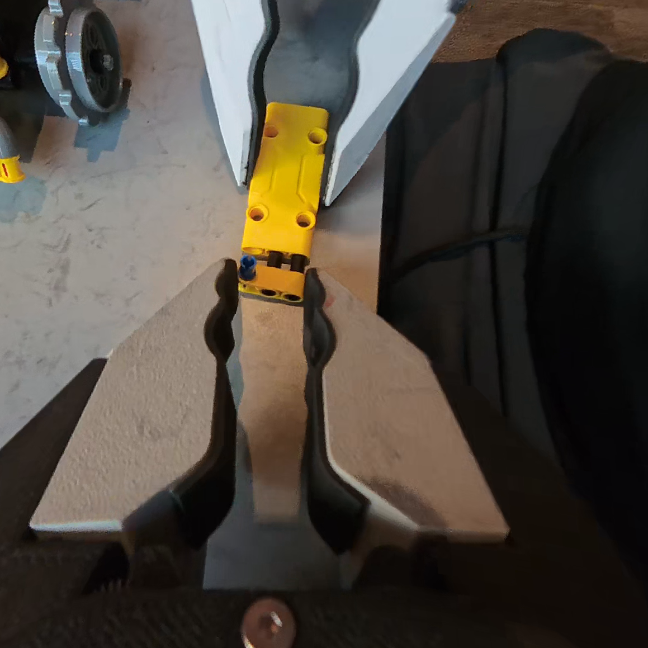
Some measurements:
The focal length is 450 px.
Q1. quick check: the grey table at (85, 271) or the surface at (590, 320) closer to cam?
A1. The grey table at (85, 271) is closest.

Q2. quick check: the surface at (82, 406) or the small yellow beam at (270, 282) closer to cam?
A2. The surface at (82, 406) is closest.

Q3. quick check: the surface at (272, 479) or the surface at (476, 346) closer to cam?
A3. The surface at (272, 479) is closest.

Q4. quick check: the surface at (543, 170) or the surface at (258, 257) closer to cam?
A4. The surface at (258, 257) is closest.

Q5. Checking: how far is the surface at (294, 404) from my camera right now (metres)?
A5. I'd say 0.146 m.

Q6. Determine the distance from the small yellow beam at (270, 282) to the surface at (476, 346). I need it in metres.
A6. Just about 0.155 m.

